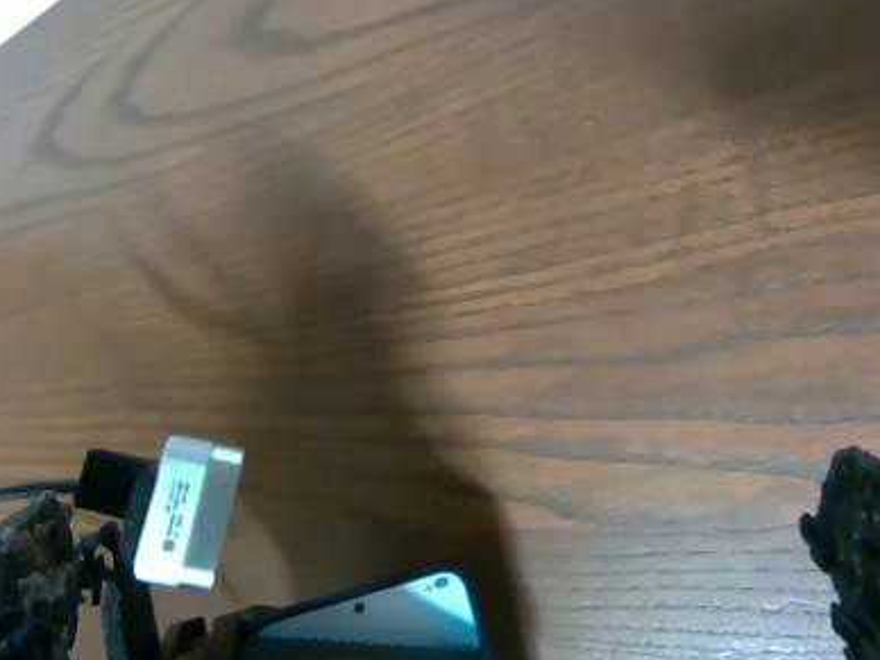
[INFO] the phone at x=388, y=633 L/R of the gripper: left
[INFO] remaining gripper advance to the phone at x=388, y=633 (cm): 9.8
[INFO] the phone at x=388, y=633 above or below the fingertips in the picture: below
